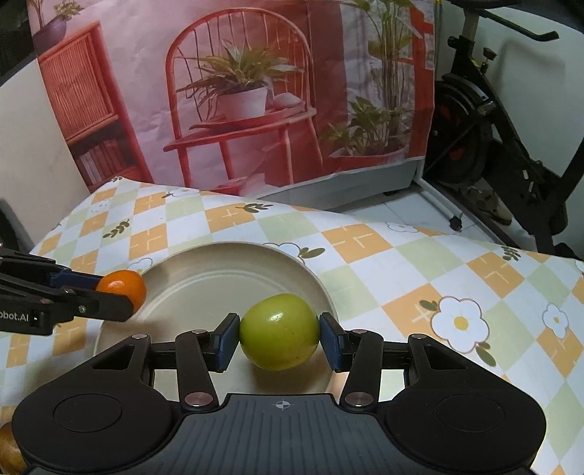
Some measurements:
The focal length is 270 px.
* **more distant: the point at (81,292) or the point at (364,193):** the point at (364,193)
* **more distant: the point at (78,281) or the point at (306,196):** the point at (306,196)
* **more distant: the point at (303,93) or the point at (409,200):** the point at (409,200)
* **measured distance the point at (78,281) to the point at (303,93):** 0.764 metres
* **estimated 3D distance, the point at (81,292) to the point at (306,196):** 0.882 metres
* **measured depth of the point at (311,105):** 0.736 metres
